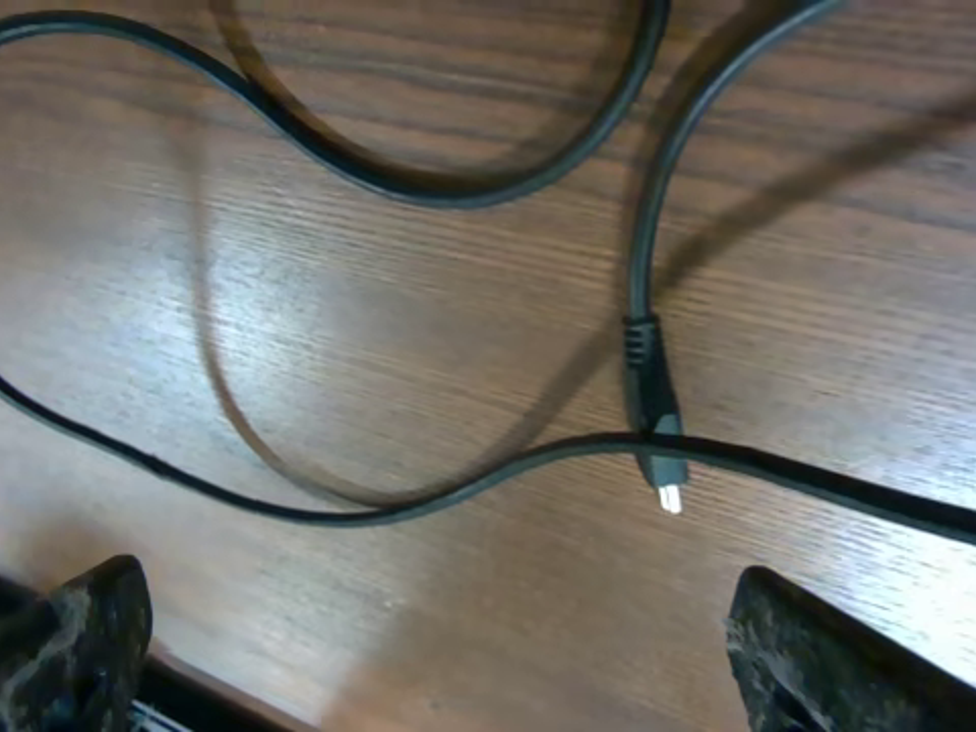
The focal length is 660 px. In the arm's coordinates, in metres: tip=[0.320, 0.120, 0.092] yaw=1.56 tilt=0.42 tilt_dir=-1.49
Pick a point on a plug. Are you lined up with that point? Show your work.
Plug: at (647, 379)
Where the gripper would land: (602, 335)
Error right in the image ≈ 0.014 m
Error up in the image ≈ -0.006 m
Image right, in the arm's axes = (cos(yaw), sin(yaw)) = (cos(1.56), sin(1.56)) = (0.011, 1.000)
Image up, in the arm's axes = (-sin(yaw), cos(yaw)) = (-1.000, 0.011)
Move = error right × image right + error up × image up = 0.014 × (0.011, 1.000) + (-0.006) × (-1.000, 0.011) = (0.006, 0.014) m
New position = tip + move = (0.320, 0.120) + (0.006, 0.014) = (0.326, 0.134) m
Distance to move = √(0.006² + 0.014²) = 0.015 m
Lined up (within 0.02 m)? 0.015 < 0.02, so yes
